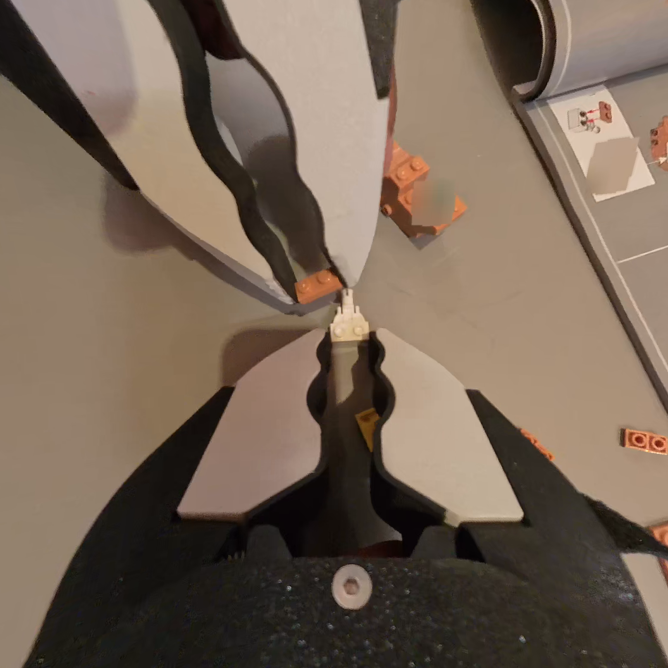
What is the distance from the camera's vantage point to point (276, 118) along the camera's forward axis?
0.18 metres

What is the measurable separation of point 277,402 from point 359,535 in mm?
77

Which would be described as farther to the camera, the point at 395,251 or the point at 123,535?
the point at 395,251

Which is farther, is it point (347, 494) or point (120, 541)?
point (347, 494)

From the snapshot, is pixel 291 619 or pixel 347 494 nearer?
pixel 291 619

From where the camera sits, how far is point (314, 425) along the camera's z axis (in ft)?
0.27

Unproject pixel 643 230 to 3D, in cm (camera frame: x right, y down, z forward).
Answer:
(14.7, -4.8, 15.4)

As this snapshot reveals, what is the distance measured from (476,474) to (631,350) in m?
0.13

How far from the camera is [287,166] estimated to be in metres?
0.17

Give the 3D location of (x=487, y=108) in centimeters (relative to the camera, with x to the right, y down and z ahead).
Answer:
(8.0, -11.5, 17.6)

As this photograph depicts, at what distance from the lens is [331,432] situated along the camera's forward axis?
138 mm

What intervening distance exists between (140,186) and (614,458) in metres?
0.20

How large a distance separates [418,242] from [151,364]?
13.2cm

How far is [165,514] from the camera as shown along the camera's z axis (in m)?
0.06

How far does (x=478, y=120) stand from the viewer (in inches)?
6.88

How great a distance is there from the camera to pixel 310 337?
4.68 inches

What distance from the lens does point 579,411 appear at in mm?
137

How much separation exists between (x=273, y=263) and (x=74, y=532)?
13.2 cm

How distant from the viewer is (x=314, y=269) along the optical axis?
0.515 feet

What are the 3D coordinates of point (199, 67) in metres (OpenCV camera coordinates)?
(-0.032, -0.065, 0.088)

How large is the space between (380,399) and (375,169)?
0.213 ft
